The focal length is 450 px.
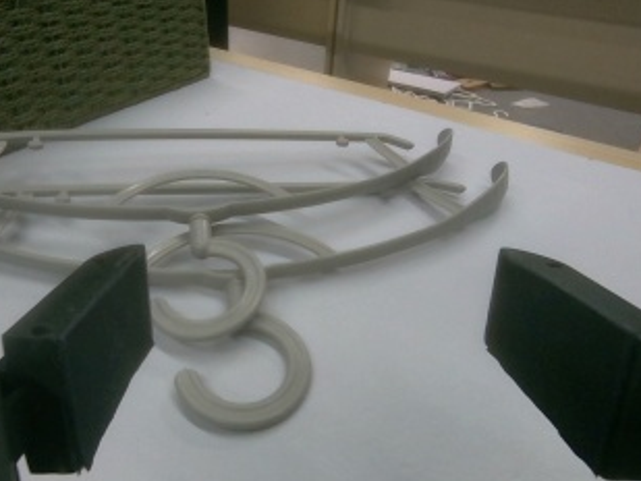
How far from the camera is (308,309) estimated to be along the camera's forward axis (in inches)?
9.67

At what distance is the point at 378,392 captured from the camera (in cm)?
21.0

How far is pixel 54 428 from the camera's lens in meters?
0.063

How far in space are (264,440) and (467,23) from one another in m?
1.428

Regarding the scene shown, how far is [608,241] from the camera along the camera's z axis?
320 mm

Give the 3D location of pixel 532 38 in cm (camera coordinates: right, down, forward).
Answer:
(58.7, -56.8, 131.9)

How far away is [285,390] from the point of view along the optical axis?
20.2 centimetres

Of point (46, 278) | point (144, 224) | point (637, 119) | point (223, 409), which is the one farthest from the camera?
point (637, 119)

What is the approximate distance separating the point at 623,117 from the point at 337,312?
2.145 meters

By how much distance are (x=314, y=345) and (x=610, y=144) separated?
2159 mm

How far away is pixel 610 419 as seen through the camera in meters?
0.076

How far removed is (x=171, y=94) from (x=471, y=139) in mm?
309

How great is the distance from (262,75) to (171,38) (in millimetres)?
119

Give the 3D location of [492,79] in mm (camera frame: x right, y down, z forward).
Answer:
(519, -491, 1426)

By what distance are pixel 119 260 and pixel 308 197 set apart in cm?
21.4

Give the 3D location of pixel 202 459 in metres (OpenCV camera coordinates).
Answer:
(-0.048, 0.088, 0.177)

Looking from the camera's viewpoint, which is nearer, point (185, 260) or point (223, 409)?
point (223, 409)

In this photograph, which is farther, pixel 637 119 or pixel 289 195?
pixel 637 119

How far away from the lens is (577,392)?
8.2 cm

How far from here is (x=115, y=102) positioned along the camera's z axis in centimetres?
42.0

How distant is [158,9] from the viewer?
1.404 feet

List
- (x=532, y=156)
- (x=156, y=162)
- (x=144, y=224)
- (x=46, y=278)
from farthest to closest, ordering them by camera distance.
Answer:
(x=532, y=156)
(x=156, y=162)
(x=144, y=224)
(x=46, y=278)

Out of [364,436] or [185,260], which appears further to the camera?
[185,260]
